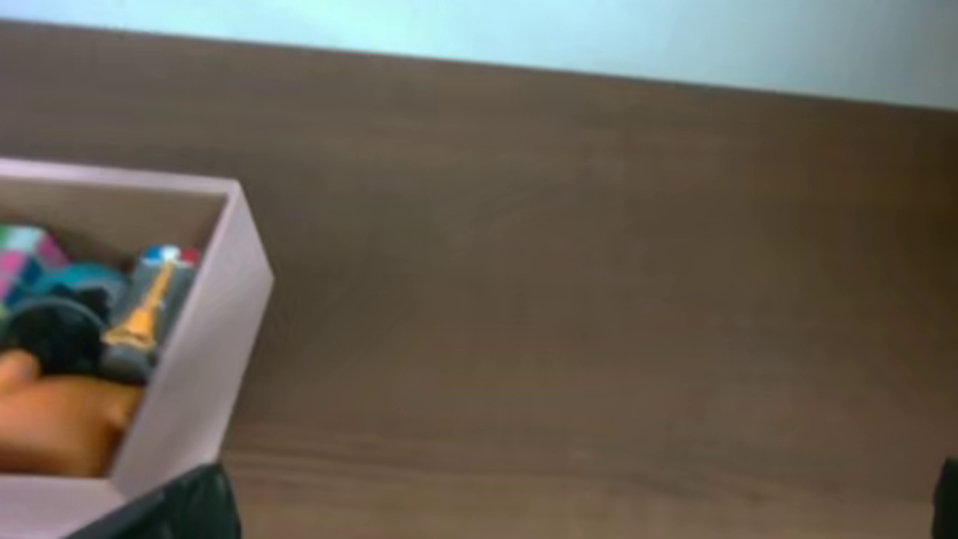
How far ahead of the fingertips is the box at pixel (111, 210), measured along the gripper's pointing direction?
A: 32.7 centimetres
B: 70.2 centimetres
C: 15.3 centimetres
A
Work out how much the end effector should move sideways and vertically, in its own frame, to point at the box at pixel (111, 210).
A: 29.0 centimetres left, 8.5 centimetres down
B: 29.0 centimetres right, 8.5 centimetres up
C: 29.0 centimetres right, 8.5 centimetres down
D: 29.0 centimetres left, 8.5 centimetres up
A
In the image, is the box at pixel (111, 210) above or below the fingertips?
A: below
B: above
B
